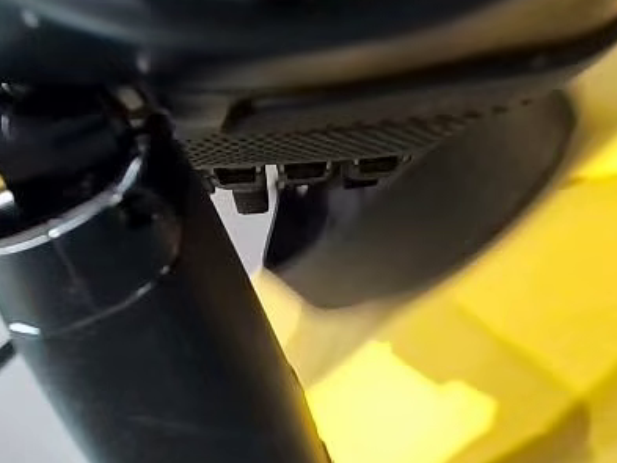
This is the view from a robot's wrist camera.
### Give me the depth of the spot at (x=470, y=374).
Looks like 0.128 m.

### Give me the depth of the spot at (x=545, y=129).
Looks like 0.165 m.

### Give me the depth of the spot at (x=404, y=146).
Looks like 0.078 m.

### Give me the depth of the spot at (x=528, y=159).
Looks like 0.164 m.

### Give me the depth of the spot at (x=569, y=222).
Looks like 0.143 m.

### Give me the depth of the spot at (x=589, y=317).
Looks like 0.115 m.

